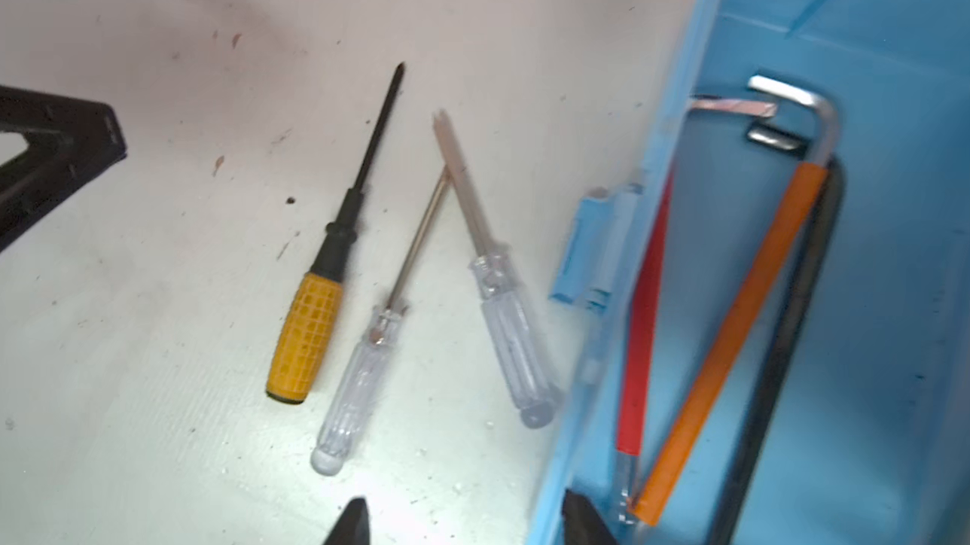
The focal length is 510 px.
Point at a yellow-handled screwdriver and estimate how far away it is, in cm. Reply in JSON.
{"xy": [309, 324], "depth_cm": 22.8}
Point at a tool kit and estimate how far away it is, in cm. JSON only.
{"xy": [931, 148], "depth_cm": 22.2}
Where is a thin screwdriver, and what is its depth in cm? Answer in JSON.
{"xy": [359, 390], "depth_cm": 23.3}
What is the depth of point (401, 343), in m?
0.243
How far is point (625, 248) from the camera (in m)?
0.165
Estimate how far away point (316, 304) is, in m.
0.230
